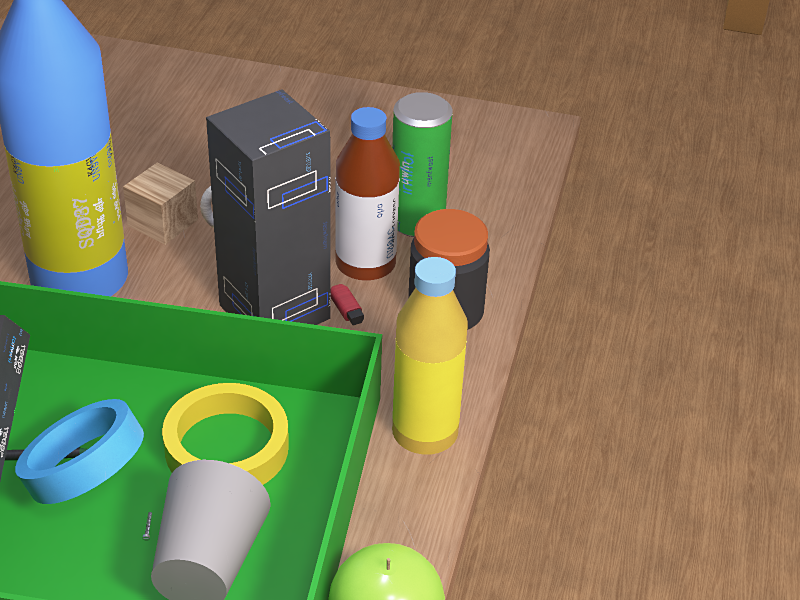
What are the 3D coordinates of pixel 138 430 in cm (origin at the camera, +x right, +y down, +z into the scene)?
(-19.8, 9.9, 108.4)

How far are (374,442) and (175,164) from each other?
1.378 ft

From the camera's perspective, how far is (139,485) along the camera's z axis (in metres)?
1.119

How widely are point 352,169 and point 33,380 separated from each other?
323 millimetres

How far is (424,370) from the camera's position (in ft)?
3.584

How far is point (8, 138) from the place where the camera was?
116.7 cm

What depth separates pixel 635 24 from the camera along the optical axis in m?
2.839

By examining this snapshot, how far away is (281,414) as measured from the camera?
114.7 cm

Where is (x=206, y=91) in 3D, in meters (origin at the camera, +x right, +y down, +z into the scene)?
(-0.206, -0.222, 1.529)

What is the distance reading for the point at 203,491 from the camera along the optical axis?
3.349ft

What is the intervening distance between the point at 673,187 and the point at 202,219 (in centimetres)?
126.8

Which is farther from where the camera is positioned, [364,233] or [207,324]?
[364,233]

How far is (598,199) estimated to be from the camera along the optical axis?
2.417 meters

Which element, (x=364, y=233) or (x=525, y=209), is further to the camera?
(x=525, y=209)

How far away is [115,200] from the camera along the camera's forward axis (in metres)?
1.238

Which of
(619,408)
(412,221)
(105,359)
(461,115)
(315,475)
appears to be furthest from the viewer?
(619,408)

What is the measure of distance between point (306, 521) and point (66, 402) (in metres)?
0.236
